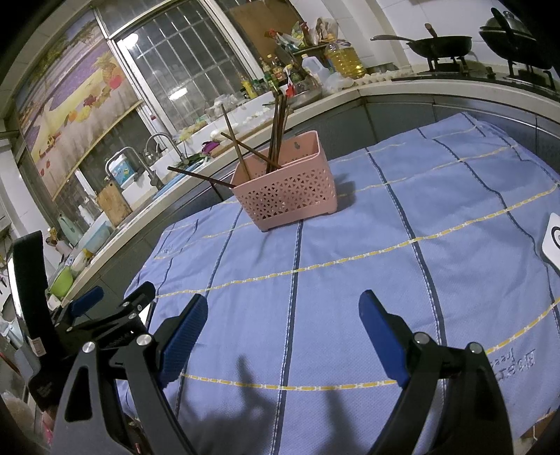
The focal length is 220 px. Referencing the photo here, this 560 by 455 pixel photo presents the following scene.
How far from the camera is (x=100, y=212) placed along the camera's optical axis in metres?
1.097

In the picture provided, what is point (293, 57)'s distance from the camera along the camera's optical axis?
902mm

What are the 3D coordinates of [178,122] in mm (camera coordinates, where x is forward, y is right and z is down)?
(1181, -690, -772)

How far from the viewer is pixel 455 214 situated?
218 mm

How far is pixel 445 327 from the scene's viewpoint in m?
0.146

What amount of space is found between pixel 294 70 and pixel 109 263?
1.380 metres

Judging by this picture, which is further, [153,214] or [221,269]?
[153,214]

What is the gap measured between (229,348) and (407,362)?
0.242 metres

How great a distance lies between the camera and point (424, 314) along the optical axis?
16.8cm

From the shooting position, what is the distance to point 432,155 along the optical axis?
0.325 meters

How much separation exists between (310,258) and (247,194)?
148mm

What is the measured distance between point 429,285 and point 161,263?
579mm

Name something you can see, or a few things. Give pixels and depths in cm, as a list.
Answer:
- dark chopsticks (277,130): 34.5 cm

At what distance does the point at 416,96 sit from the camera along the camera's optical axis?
1.661 ft

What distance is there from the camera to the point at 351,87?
811mm

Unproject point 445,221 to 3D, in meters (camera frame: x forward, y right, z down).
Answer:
(0.223, 0.214, -0.022)

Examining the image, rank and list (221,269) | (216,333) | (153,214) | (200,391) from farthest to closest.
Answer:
(153,214)
(221,269)
(216,333)
(200,391)

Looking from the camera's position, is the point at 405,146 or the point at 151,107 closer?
the point at 405,146
